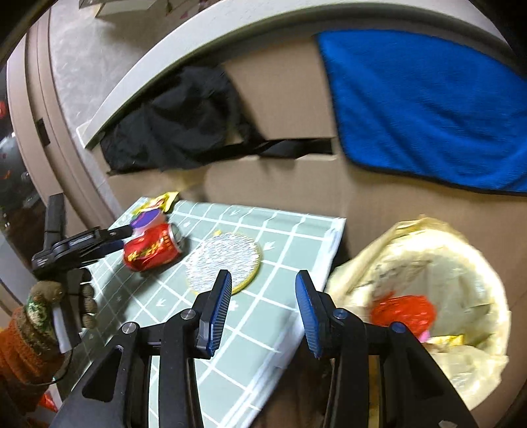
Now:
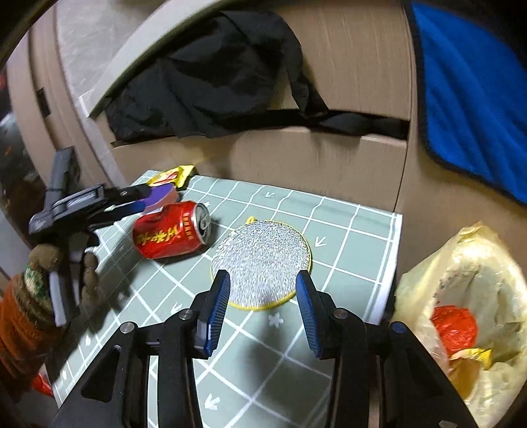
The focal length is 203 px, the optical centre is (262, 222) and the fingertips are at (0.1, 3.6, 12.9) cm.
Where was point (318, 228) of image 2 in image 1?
[268, 236]
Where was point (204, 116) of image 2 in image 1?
[180, 152]
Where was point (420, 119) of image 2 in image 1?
[339, 136]
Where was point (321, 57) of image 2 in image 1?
[256, 99]
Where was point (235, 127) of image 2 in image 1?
[205, 160]
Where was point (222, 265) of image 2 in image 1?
[195, 268]
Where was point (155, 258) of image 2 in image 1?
[143, 270]
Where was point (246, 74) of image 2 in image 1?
[206, 118]
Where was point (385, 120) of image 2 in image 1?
[315, 141]
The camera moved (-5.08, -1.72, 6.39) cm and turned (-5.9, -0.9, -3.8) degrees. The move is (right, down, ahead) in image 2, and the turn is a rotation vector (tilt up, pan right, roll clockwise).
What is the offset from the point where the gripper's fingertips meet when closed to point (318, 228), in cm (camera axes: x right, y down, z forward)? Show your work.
Same point in image 1: (268, 236)
Lens distortion: small
With the camera's turn undone = (268, 236) rotated by (5.9, 0.9, 3.8) degrees = (271, 216)
Parallax in x = 271 − 318 = -47 px
Pixels from centre = 271 − 262 = 9 px
Depth = (focal length × move right − pixels from centre × move ahead) / parallax = (203 × (-5.08) − 9 × 6.39) / (-47) = (-1031.24 − 57.51) / (-47) = -1088.75 / (-47) = 23.2 cm
Right of the camera = (x − centre x) × depth / focal length = (318 − 262) × 23.2 / 203 = 6.4 cm
Down from the camera = (y − centre y) × depth / focal length = (228 − 222) × 23.2 / 203 = 0.7 cm
Offset = (right, down, depth) − fingertips = (6.4, 0.7, 23.2) − (0.1, 3.6, 12.9) = (6.3, -2.9, 10.3) cm
If I closed now, would that point be between the fingertips? no
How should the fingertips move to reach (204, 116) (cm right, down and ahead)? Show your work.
Same point in image 1: (180, 152)
Lens distortion: too large to triangulate
Estimated depth ≈ 26.6 cm
Right of the camera ≈ -8.8 cm
Down from the camera ≈ -16.1 cm
Offset = (right, down, depth) − fingertips = (-8.8, -16.1, 26.6) − (0.1, 3.6, 12.9) = (-8.9, -19.7, 13.7) cm
If I closed now, would that point be between the fingertips? no
